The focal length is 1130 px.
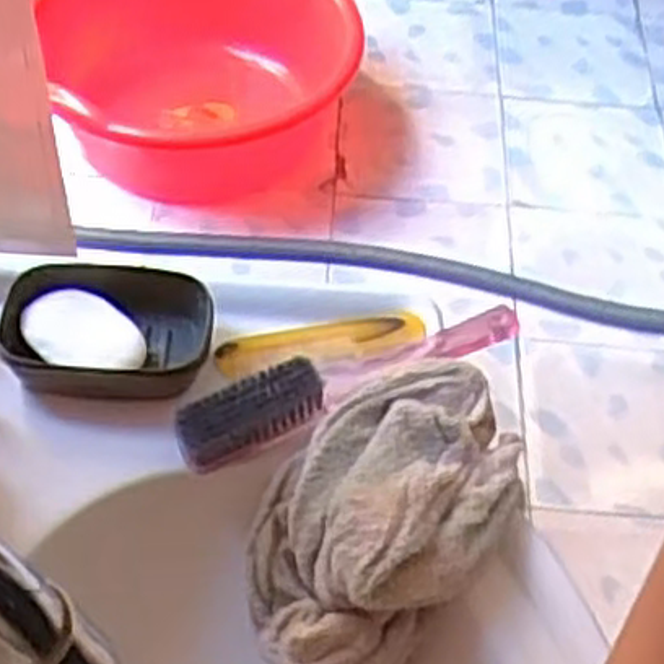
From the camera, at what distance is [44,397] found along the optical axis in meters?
0.697

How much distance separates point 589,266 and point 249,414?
51.63 inches

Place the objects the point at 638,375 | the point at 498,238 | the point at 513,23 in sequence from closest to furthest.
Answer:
the point at 638,375 → the point at 498,238 → the point at 513,23

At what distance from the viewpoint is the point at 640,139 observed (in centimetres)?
221.4

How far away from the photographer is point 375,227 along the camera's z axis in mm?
1956

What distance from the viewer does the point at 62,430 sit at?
0.696 m

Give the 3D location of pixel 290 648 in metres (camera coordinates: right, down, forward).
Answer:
(-0.023, 0.176, 0.626)

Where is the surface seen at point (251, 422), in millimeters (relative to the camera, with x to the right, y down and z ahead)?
(-48, 54, 672)

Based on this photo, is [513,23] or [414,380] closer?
[414,380]

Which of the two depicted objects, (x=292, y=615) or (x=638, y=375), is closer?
(x=292, y=615)

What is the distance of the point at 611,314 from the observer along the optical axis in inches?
72.36

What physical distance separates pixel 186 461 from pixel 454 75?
173.7cm

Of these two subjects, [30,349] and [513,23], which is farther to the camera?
[513,23]

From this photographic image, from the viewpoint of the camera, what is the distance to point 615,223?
77.77 inches

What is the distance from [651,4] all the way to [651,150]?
1.344 ft

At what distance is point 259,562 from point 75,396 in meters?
0.155

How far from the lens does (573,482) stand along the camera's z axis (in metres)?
1.658

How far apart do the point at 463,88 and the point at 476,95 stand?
3.7 cm

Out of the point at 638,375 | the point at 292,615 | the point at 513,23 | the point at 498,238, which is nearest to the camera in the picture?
the point at 292,615

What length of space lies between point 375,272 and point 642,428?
482 millimetres

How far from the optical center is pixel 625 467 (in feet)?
5.255

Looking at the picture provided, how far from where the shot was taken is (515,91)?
2186 millimetres

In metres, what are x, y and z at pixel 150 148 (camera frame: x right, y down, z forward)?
(-0.294, -0.296, 1.811)
